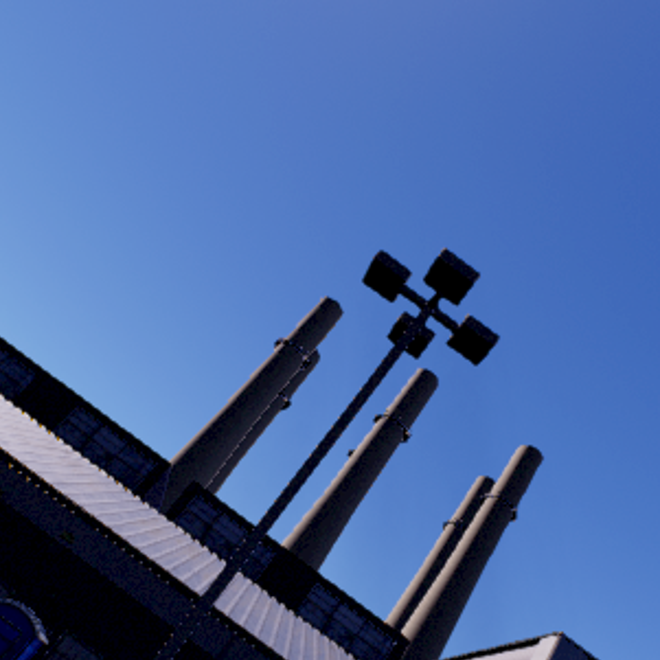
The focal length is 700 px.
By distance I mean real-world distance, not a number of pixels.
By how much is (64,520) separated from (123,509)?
12.2 ft

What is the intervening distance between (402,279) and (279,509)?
439 centimetres

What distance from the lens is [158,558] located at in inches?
708

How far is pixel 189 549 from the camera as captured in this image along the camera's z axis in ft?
71.1

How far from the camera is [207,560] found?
71.8ft

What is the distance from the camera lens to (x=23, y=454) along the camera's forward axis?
61.6 feet

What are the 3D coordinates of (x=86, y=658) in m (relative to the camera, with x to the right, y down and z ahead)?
(-7.78, 10.58, 21.05)

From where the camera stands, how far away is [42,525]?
74.7 ft

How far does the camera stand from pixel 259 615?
64.1 ft

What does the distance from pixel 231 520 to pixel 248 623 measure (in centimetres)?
992

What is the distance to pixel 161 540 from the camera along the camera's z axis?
793 inches

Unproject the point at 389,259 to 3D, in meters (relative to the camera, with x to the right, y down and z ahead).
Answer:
(0.97, -1.02, 11.75)

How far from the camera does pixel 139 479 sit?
27529 millimetres

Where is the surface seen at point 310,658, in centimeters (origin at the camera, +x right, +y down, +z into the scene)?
(-55, 938, 1858)

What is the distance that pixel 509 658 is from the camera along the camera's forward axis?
19.6 m
